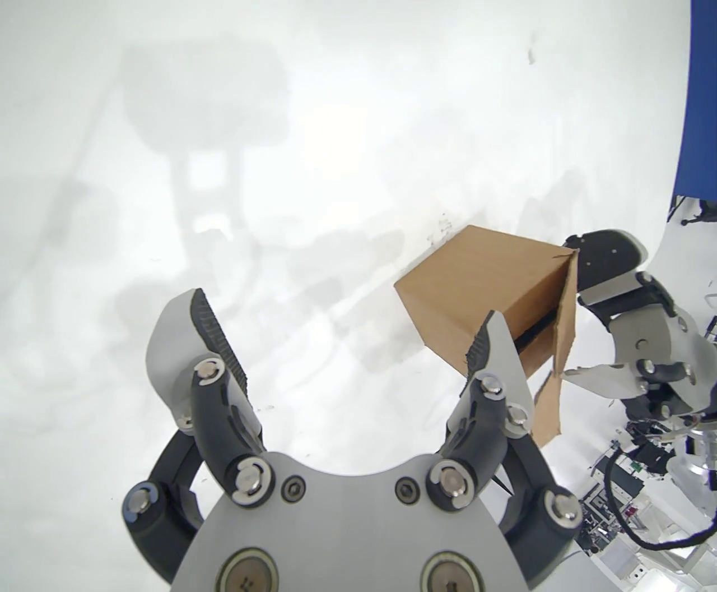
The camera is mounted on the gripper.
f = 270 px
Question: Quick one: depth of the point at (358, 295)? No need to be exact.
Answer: 195 millimetres, roughly.

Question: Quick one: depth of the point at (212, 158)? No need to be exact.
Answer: 120 millimetres, roughly.

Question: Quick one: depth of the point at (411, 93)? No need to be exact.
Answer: 145 millimetres, roughly.

